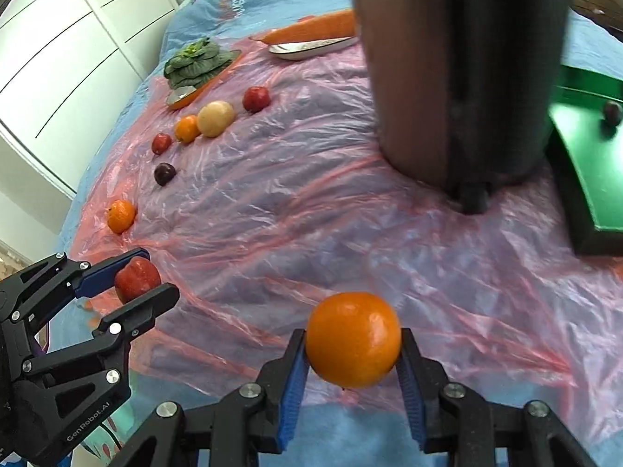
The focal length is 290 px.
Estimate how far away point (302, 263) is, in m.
0.187
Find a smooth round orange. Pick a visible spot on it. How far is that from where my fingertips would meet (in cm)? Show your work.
Where the fingertips would meet: pixel (353, 340), depth ≈ 12.9 cm
Smooth round orange: pixel (353, 332), depth ≈ 9.7 cm
Ahead = object depth - fingertip depth = 9.7 - 12.9 = -3.2 cm
Right of the fingertips ≈ 0.0 cm
Down from the fingertips ≈ -1.2 cm
Straight-line distance = √(ahead² + right² + down²) = √((-3.2)² + 0.0² + (-1.2)²) = 3.4 cm
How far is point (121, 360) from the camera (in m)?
0.098
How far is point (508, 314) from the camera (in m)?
0.140
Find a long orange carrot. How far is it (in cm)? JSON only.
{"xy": [337, 24], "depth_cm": 31.3}
